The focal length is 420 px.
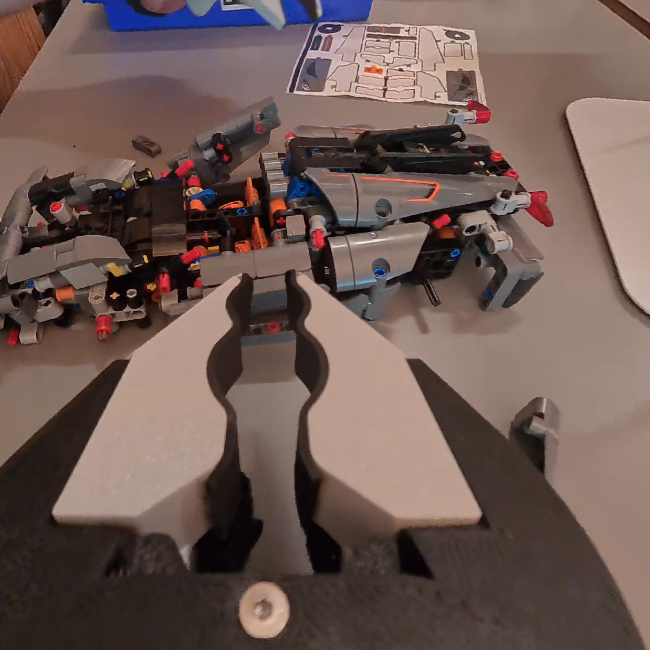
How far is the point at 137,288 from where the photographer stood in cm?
19.3

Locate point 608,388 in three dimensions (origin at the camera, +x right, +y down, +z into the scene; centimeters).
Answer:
(12.5, 2.8, 21.3)

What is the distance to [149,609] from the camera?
47 mm

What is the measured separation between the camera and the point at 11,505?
0.059 m

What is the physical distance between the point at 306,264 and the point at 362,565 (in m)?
0.136

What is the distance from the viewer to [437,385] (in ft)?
0.303

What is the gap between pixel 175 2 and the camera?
27.6cm

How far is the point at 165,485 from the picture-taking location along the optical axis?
65mm

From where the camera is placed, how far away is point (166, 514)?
0.204 ft

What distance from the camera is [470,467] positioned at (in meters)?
0.076

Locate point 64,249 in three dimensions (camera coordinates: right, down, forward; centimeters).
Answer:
(-11.8, -3.4, 17.3)

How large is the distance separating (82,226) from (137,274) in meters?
0.045

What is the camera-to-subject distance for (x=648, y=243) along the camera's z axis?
0.267 metres

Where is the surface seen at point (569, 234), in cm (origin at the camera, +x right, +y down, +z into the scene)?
(14.0, -5.4, 27.2)

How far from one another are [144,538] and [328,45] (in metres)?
0.461
